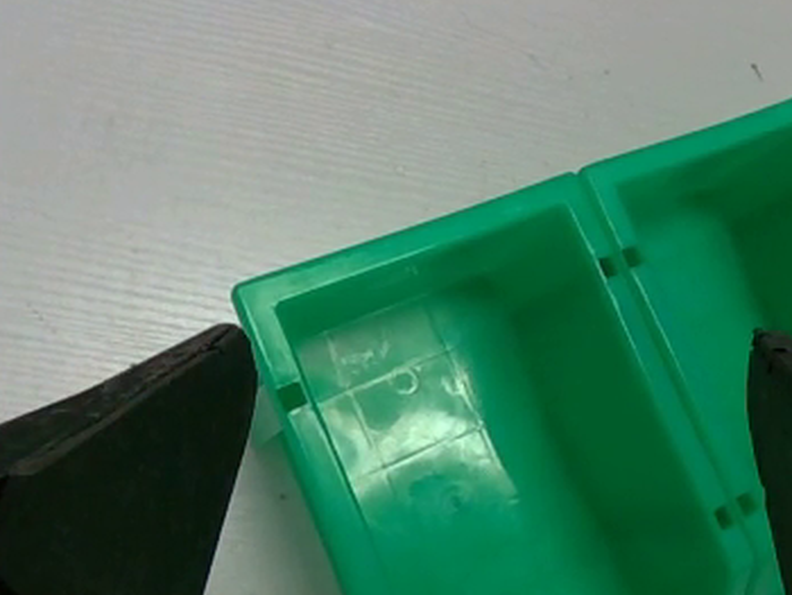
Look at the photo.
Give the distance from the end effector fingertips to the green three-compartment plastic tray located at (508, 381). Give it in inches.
Around 8.0 in to the green three-compartment plastic tray located at (508, 381).

